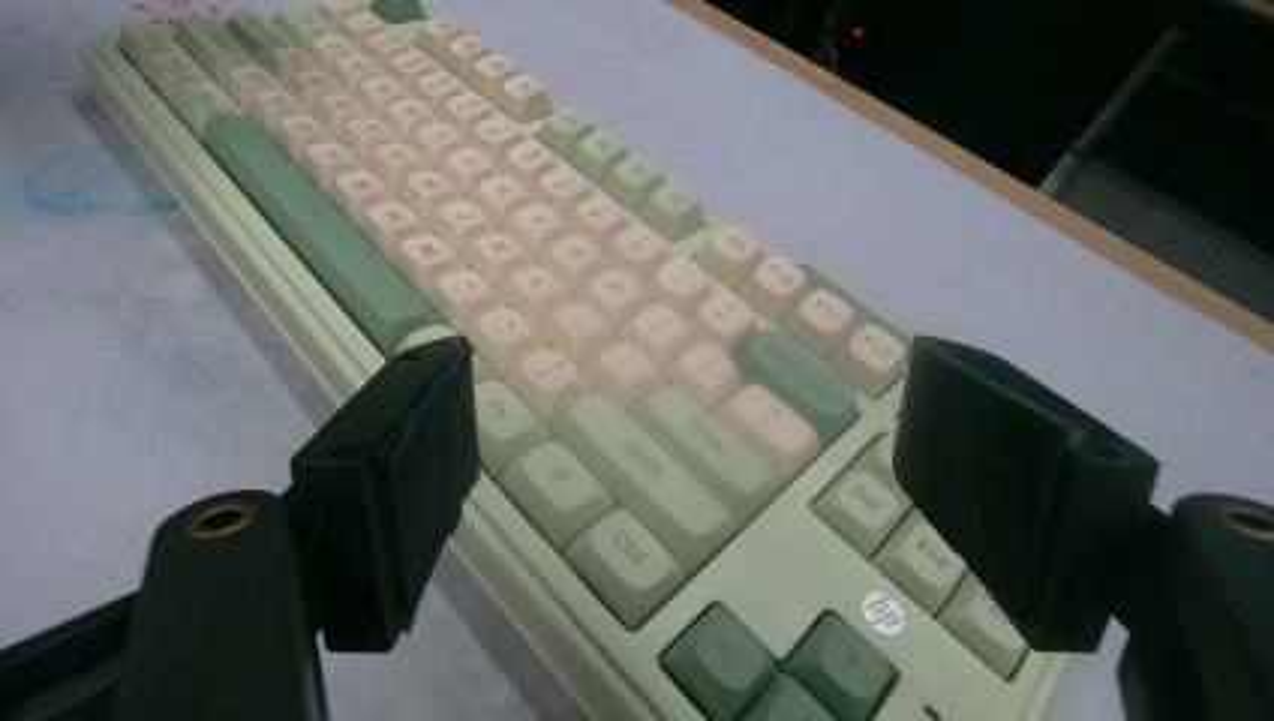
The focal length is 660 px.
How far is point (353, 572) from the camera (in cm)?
6.8
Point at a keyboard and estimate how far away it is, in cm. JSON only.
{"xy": [704, 554], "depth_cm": 15.0}
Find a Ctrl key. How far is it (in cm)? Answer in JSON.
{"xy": [620, 563], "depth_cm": 14.1}
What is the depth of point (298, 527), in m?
0.067
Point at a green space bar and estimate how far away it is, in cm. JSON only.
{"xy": [359, 277], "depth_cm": 18.2}
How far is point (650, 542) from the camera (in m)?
0.146
